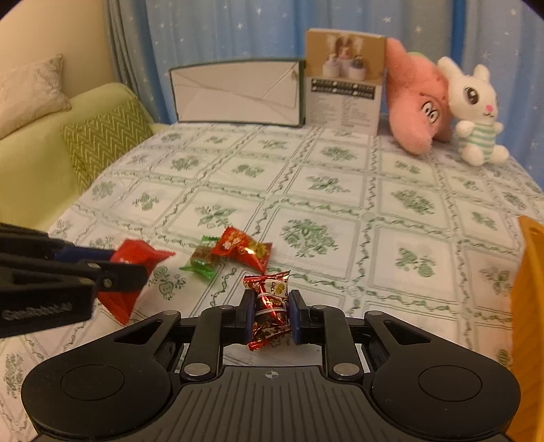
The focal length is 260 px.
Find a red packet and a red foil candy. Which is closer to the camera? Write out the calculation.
Red packet: pixel (235, 244), depth ≈ 20.4 cm
Red foil candy: pixel (271, 323), depth ≈ 12.9 cm
Comparison: 12.9 < 20.4
Answer: red foil candy
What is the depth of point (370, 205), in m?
0.26
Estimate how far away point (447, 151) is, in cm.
36.0
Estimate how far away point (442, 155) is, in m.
0.35
